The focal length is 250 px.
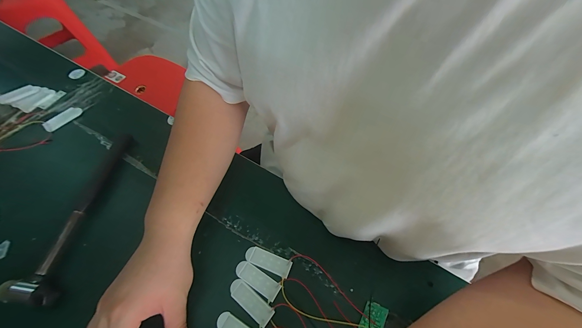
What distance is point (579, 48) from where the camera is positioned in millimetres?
92

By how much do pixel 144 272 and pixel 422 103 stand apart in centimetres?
27.6

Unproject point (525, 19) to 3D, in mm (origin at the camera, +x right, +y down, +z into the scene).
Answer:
(95, -58, 100)

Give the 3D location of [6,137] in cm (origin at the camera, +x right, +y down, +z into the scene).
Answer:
(-44.8, -4.2, 38.9)

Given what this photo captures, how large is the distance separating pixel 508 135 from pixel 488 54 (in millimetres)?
39

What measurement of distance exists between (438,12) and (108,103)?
1.682 feet

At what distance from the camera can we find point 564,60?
0.096m

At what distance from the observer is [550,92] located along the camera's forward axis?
100 mm

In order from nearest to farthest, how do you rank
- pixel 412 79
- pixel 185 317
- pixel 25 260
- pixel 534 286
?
pixel 412 79 < pixel 534 286 < pixel 185 317 < pixel 25 260

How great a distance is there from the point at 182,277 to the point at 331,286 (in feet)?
0.553

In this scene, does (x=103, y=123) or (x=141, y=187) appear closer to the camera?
(x=141, y=187)

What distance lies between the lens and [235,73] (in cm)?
29.6

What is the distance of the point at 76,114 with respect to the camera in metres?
0.422

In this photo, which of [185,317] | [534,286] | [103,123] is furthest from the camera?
[103,123]

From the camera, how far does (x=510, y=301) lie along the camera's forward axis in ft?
0.636

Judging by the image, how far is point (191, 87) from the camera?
334mm

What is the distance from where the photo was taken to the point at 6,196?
1.111 feet

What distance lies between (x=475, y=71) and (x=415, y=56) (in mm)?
30

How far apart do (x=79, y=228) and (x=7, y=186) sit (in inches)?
5.58

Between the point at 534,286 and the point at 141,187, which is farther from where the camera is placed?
the point at 141,187

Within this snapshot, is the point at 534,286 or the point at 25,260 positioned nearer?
the point at 534,286

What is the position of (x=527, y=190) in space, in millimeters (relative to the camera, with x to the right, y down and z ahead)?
(116, 13, 121)

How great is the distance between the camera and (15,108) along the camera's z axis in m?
0.418
